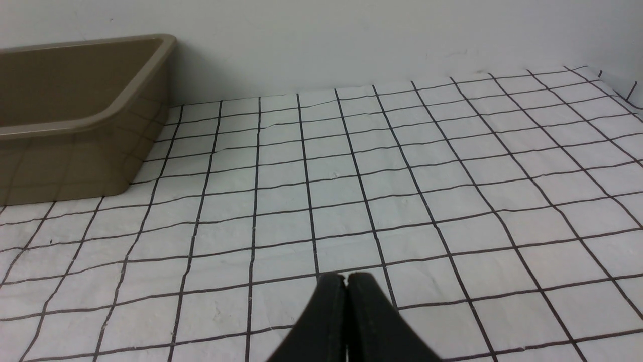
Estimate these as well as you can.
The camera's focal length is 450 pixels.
Operator: How far off is point <32, 31> from whoever took this picture (inches)?
Robot: 20.5 in
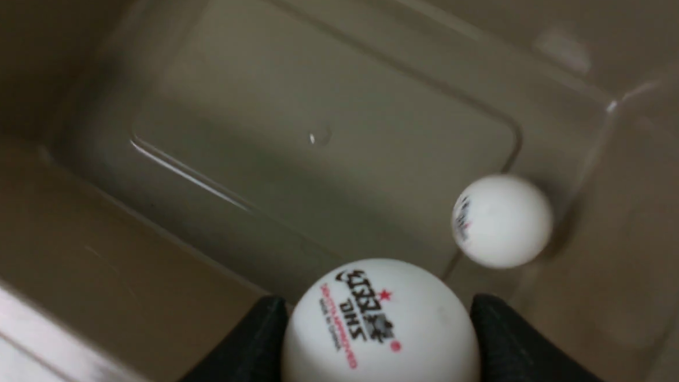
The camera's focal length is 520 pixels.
Operator: How far off is point <99, 358> from whoever took this picture (inches)?
Robot: 6.5 in
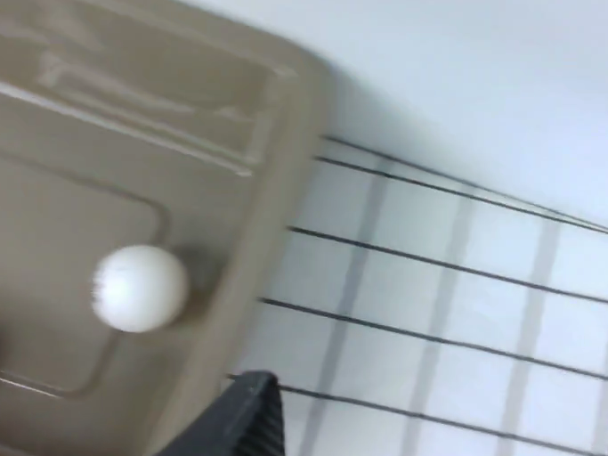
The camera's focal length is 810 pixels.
Operator: How far off is point <529, 387> from whoever took this picture (inches)?
Robot: 15.2 in
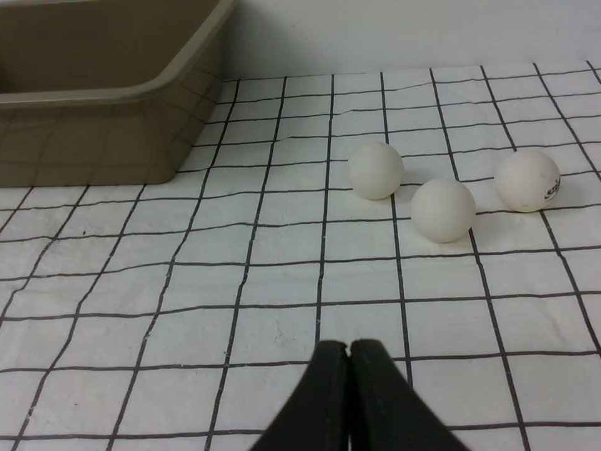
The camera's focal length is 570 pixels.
Operator: How far off is point <40, 72> from whoever took this picture (inches)?
Robot: 23.5 in
